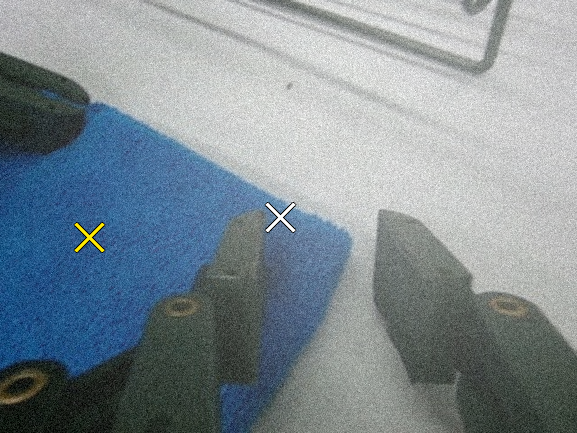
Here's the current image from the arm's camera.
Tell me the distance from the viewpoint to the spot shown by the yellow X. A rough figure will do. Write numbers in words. Twelve centimetres
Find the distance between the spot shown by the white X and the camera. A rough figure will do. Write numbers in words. Ten centimetres
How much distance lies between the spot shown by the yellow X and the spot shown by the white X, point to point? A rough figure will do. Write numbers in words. Six centimetres
